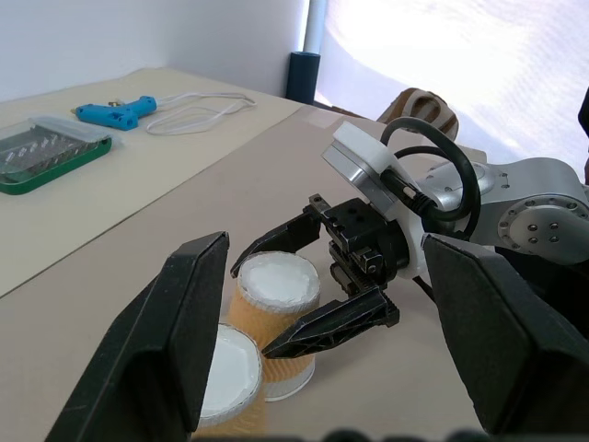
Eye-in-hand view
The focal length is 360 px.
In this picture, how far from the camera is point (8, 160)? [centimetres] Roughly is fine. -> Depth: 43 centimetres.
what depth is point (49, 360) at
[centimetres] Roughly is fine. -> Close to 25 centimetres.
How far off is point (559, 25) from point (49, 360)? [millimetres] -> About 1500 millimetres, straight-line.
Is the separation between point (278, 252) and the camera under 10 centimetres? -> nope
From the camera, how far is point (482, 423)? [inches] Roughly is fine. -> The camera is 3 inches from point (482, 423).
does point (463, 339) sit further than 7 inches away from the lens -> nope
